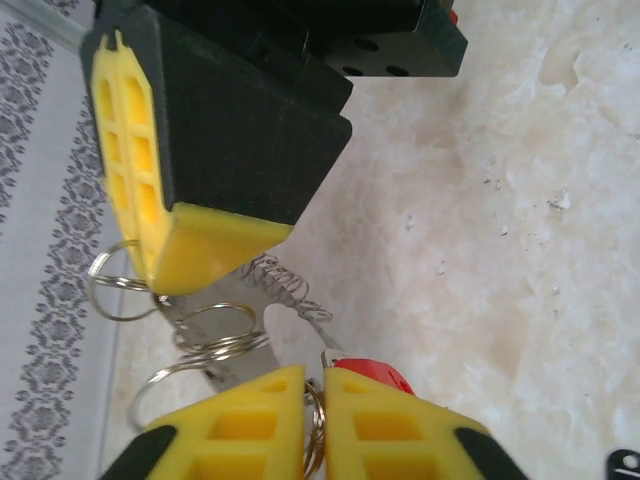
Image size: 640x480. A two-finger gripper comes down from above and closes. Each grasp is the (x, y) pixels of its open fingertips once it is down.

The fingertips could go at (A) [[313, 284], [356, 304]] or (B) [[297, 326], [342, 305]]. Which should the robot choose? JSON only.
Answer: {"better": "B", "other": "misses"}

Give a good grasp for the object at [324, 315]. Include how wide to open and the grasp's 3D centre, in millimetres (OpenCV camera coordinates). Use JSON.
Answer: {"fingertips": [[302, 310], [342, 336]], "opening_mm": 54, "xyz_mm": [8, 74, 368]}

